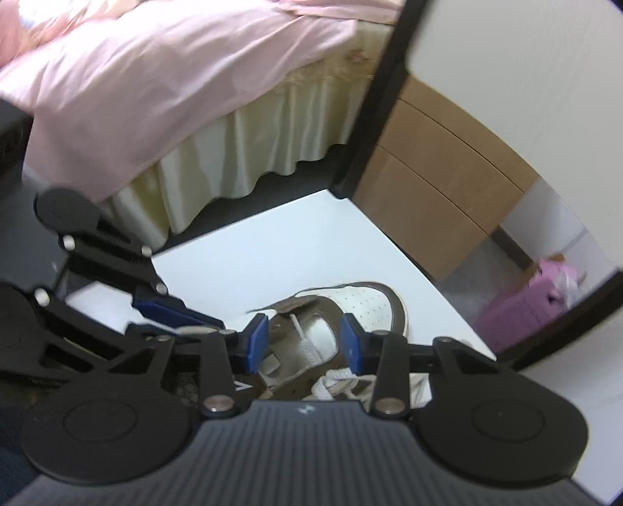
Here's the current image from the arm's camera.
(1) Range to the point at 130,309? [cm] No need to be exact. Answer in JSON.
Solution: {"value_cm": 24}
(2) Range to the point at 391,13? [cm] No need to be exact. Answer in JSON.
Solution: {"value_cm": 58}
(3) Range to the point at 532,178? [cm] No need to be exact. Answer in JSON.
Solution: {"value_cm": 43}
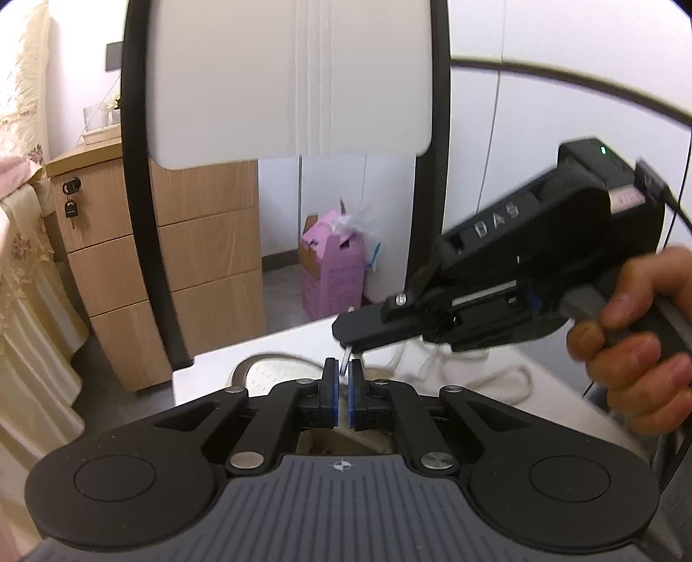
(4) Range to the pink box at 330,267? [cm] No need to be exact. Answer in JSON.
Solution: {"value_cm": 85}
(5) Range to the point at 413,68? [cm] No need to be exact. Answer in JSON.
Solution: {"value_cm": 29}
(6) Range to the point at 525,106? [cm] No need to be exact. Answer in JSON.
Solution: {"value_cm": 42}
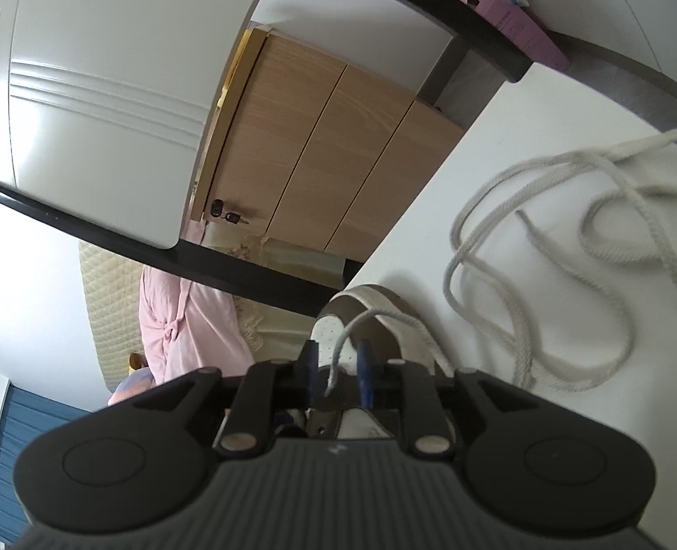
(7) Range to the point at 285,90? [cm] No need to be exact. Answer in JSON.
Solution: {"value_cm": 49}
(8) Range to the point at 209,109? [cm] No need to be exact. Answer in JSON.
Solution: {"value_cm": 21}
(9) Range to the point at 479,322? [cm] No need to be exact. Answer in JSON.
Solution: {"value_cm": 17}
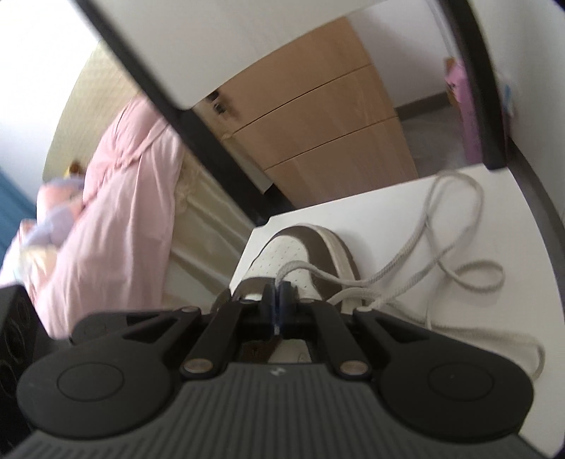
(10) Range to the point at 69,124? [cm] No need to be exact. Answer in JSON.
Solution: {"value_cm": 104}
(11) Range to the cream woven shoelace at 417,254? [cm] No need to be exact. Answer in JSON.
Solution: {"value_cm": 20}
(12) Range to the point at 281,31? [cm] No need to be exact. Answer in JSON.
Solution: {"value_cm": 18}
